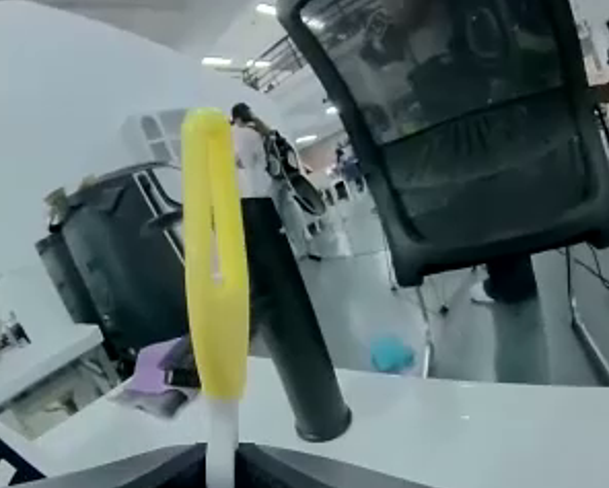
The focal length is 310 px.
Between the spot at (x=89, y=254) and the spot at (x=215, y=482), the nearer to the camera turns out to be the spot at (x=215, y=482).
The direct distance between the spot at (x=215, y=482) and the spot at (x=89, y=254) works out to 147.3 cm.
Comparing the spot at (x=58, y=351) with the spot at (x=241, y=1), the object at greater depth is the spot at (x=241, y=1).
The image puts the spot at (x=219, y=60) at a depth of 539.7 cm.
The image puts the spot at (x=280, y=262) at a depth of 19.3 cm.
